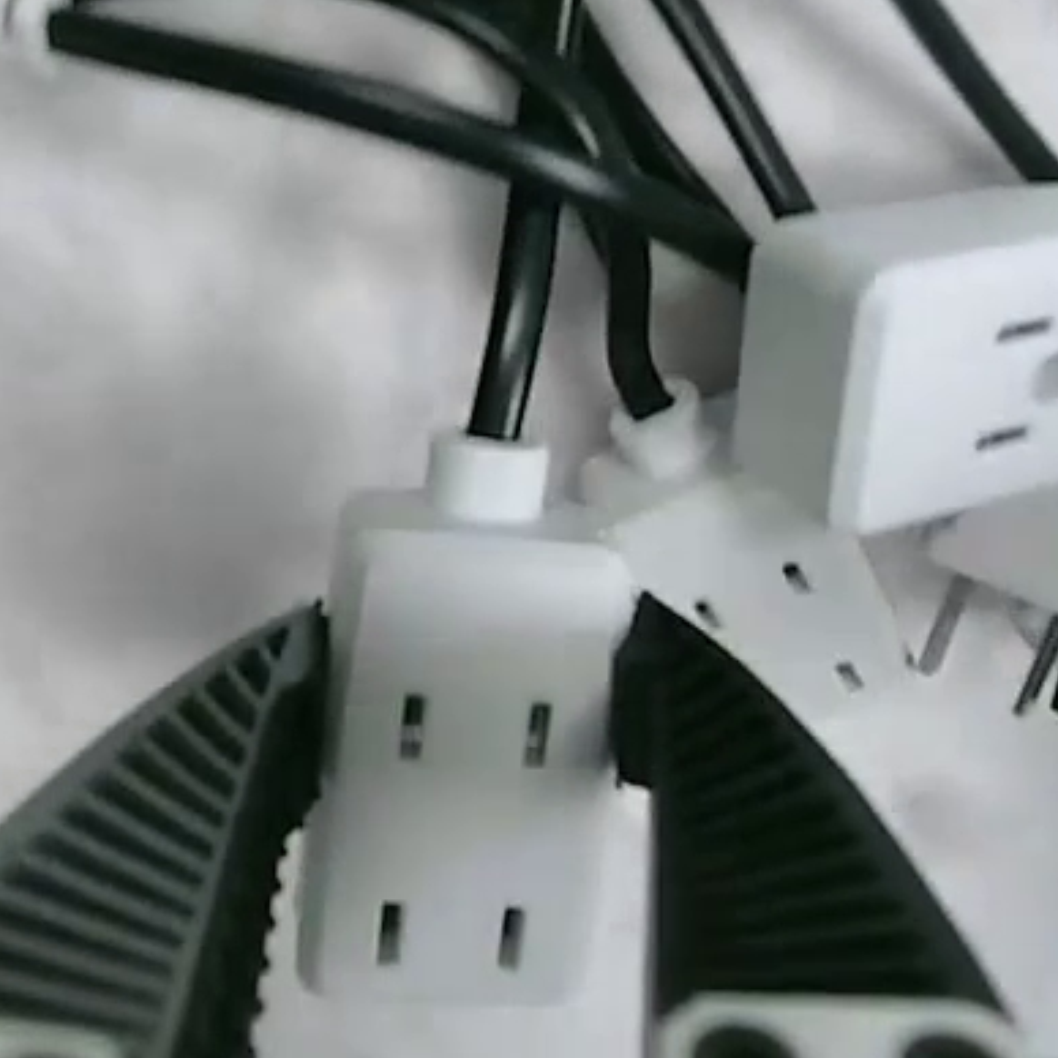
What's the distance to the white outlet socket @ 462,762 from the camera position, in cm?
About 12.1 centimetres from the camera.

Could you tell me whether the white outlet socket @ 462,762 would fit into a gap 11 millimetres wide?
nope

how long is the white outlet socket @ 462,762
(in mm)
around 57 millimetres

